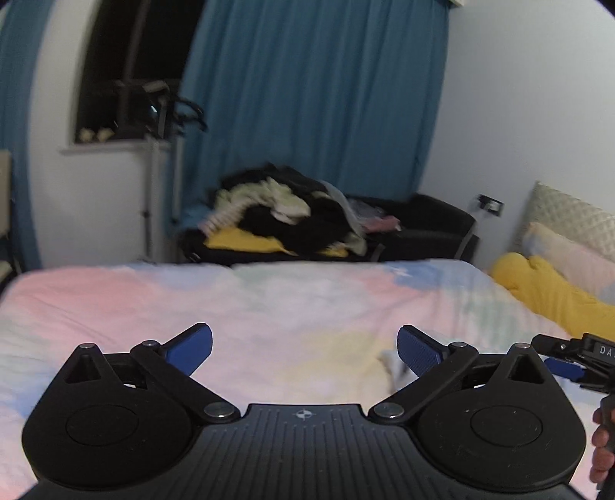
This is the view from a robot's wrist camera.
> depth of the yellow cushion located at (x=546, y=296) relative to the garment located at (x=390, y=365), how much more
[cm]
roughly 30.6 cm
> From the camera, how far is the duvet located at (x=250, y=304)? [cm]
roughly 59.5 cm
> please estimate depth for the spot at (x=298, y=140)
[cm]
roughly 159.1 cm
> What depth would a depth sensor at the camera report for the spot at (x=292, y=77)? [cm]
roughly 140.0 cm
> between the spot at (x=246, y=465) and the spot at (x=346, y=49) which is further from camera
the spot at (x=346, y=49)
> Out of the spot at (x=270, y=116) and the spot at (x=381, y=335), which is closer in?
the spot at (x=381, y=335)
